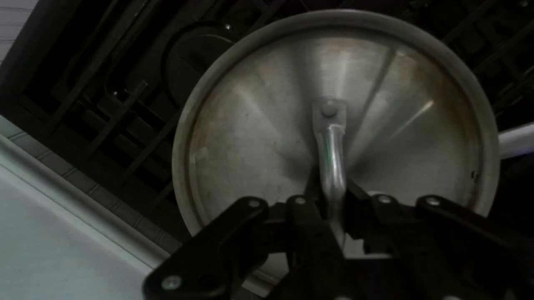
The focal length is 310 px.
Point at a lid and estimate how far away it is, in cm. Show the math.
Location: (351, 56)
Endpoints: (178, 128), (489, 106)
Size in pixels = √((489 - 178)² + (128 - 106)²) = 312 px
Actual size ≈ 17.0 cm
Distance from the camera = focal length × actual size / size in pixels = 310 × 17.0 / 312 = 16.9 cm
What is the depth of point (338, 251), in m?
0.089
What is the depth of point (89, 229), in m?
0.448
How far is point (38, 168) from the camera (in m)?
0.449
